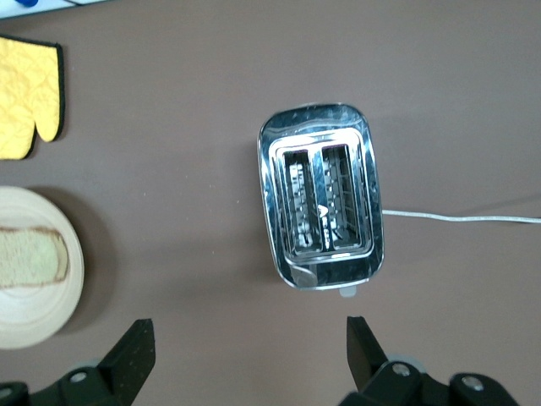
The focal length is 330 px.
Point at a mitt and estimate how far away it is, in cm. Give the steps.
Position in the image: (25, 92)
Opposite edges: (32, 41), (32, 149)
Apparent size = 149 - 41 = 108 px
True size: about 19.9 cm
Depth = focal length * true size / apparent size = 330 * 19.9 / 108 = 60.8 cm
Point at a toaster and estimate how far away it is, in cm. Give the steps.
Position in the image: (321, 199)
Opposite edges: (309, 105), (333, 288)
Apparent size = sqrt((333 - 309)^2 + (288 - 105)^2) = 185 px
True size: about 24.8 cm
Depth = focal length * true size / apparent size = 330 * 24.8 / 185 = 44.2 cm
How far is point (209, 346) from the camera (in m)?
0.647
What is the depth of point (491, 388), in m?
0.092
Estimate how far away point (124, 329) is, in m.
0.652
